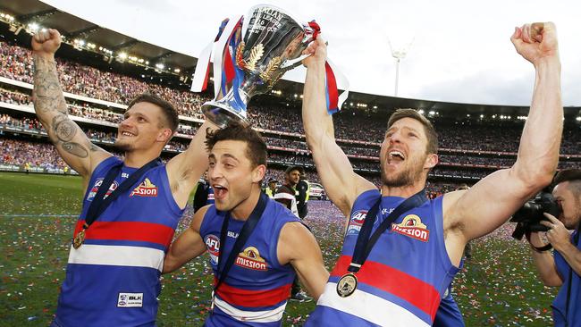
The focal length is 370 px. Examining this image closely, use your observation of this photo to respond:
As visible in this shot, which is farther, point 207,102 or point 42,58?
point 42,58

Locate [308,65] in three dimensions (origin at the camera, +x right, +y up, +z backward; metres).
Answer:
(0.15, 0.78, -2.94)

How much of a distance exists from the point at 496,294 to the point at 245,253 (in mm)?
6811

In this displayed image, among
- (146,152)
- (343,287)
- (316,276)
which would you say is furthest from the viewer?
(146,152)

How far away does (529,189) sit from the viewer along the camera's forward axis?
5.92ft

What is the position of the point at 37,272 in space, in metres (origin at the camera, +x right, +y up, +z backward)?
(-4.29, -1.86, -6.29)

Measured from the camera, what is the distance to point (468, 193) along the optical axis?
2.00 metres

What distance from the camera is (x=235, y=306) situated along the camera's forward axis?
2363 millimetres

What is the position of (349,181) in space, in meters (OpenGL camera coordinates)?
(0.41, -0.13, -2.60)

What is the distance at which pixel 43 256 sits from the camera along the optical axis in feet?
24.3

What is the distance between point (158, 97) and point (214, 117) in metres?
0.89

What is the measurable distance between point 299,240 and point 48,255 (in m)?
7.33

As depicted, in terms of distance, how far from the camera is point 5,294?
5.18 m

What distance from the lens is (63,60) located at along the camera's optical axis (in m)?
47.7

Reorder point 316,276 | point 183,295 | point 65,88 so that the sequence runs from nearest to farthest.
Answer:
point 316,276
point 183,295
point 65,88

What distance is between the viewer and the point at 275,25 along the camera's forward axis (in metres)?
2.45

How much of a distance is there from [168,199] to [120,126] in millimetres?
735

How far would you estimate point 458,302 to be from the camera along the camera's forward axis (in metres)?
6.49

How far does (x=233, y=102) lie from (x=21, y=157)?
156 ft

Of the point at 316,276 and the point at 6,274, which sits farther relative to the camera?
the point at 6,274

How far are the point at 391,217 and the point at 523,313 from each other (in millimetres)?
5711

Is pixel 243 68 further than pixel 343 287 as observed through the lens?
Yes

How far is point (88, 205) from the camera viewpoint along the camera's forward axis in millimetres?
2686
